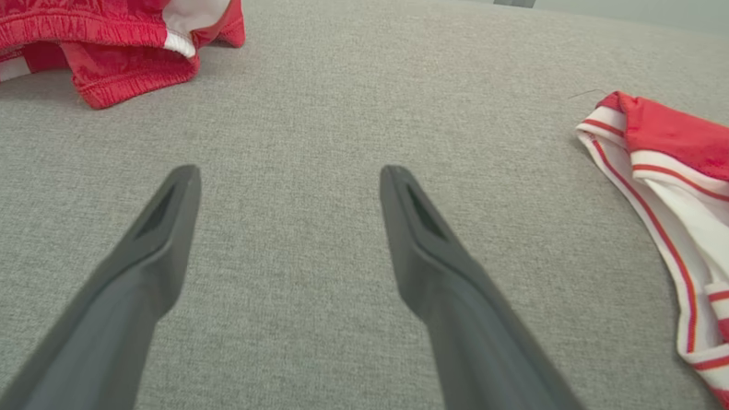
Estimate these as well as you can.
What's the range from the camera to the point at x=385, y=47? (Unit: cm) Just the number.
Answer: 36.9
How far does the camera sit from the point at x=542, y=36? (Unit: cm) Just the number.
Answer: 43.9
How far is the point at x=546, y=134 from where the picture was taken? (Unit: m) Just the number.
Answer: 0.315
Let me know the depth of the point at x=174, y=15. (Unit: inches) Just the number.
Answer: 10.2
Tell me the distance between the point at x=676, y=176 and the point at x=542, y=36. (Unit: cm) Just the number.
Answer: 21.9
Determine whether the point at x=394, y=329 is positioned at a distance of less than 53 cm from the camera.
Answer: Yes
